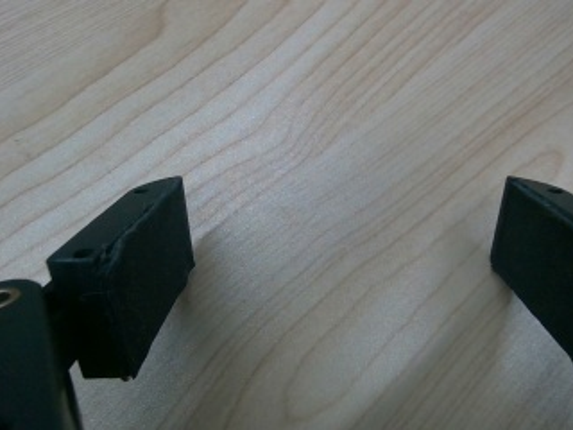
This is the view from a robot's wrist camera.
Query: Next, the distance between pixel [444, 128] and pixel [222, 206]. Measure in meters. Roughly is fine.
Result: 0.07 m.
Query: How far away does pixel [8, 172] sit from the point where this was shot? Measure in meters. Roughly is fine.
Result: 0.12 m.
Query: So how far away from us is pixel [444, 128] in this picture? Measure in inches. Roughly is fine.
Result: 5 in.
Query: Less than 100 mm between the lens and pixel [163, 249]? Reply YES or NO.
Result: YES.
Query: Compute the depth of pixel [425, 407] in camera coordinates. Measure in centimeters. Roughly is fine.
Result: 9 cm.
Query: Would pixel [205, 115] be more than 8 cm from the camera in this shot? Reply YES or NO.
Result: YES.
